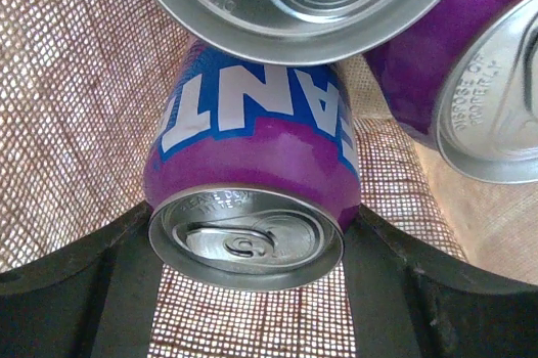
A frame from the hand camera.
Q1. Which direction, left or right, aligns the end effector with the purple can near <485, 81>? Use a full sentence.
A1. In the photo, the purple can near <485, 81> is found to the right of the gripper.

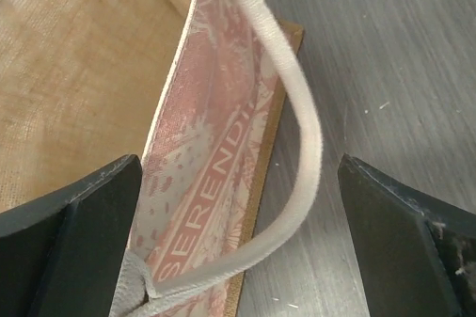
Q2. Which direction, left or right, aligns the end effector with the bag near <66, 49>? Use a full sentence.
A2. In the photo, the bag near <66, 49> is found to the left of the gripper.

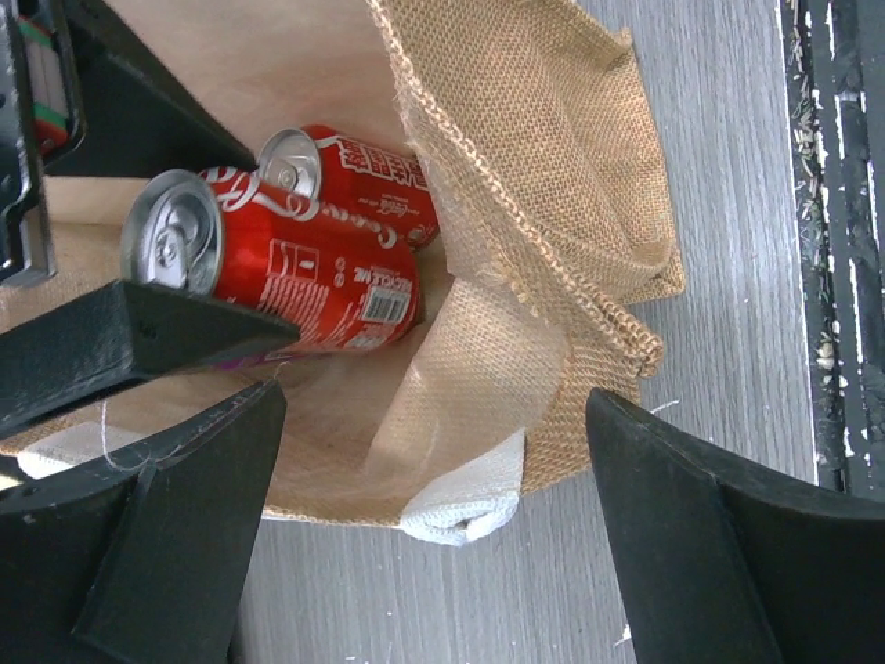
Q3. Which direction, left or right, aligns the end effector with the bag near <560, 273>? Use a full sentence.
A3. In the photo, the bag near <560, 273> is found to the right of the gripper.

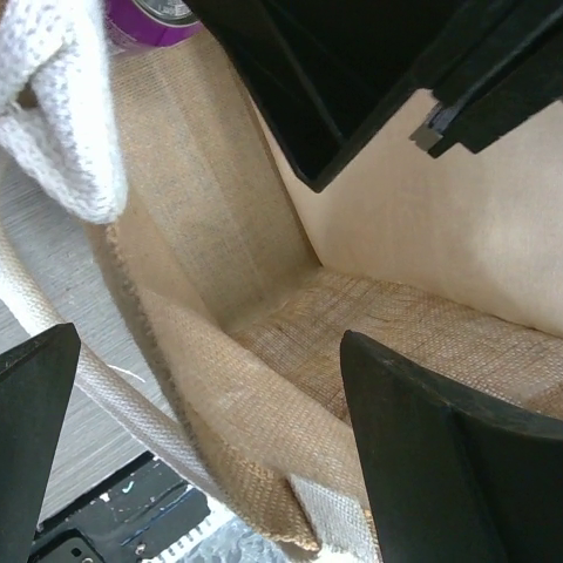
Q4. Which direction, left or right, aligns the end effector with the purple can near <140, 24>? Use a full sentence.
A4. In the photo, the purple can near <140, 24> is found to the left of the gripper.

